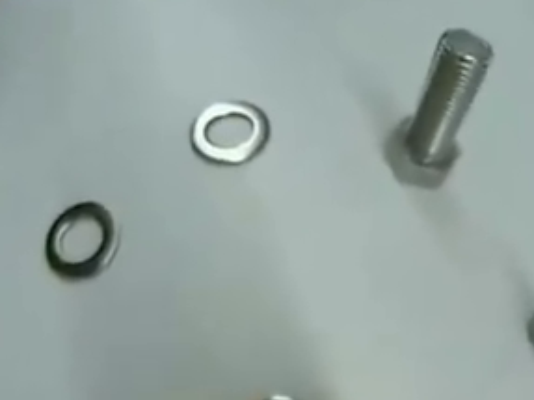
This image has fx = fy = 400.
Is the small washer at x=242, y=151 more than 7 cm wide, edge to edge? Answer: no
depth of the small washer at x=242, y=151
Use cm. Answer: about 16.9 cm
